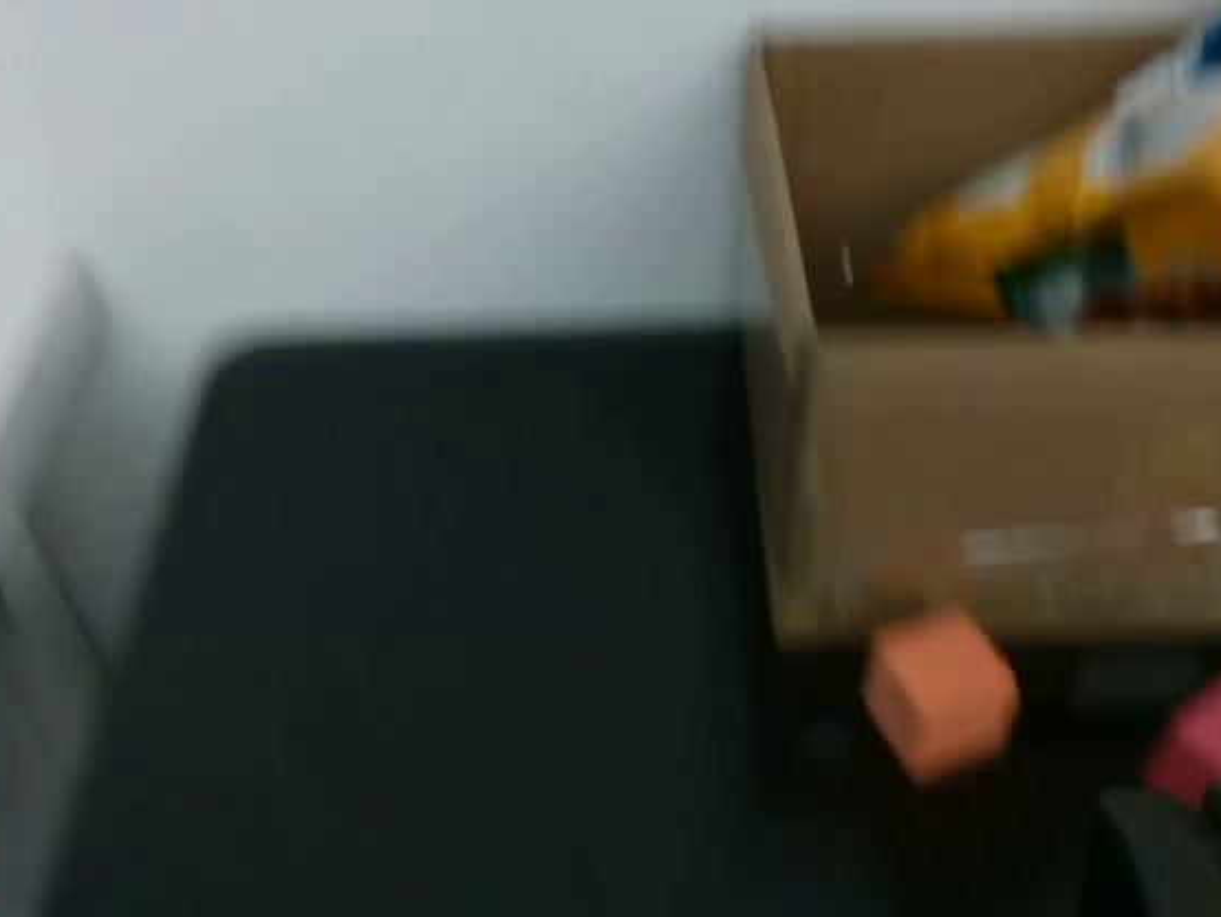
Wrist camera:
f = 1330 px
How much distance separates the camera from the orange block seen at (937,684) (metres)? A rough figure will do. 0.44 m
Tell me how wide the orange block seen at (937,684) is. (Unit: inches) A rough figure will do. 2 in
